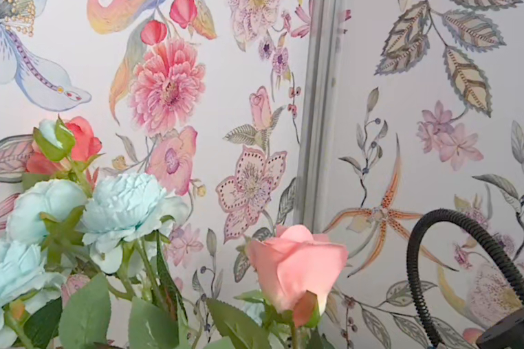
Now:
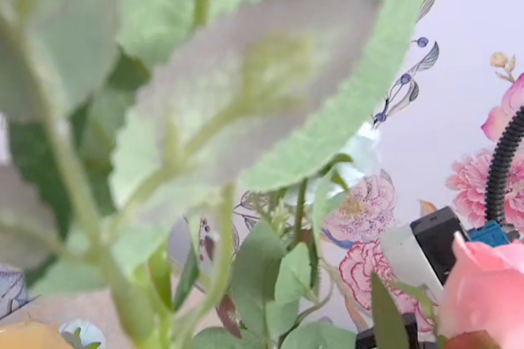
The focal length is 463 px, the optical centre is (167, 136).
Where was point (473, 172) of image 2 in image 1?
out of view
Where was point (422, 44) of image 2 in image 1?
out of view
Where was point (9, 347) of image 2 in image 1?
out of view
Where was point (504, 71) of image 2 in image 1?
out of view
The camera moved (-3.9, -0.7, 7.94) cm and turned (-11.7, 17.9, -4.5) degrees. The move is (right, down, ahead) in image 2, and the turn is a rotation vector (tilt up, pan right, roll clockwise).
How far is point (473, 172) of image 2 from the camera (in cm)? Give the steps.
In image 1: out of view, so can't triangulate
Depth by eye ≈ 59.4 cm
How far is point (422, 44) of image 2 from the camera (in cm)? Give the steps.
In image 1: out of view, so can't triangulate
Depth by eye ≈ 59.9 cm
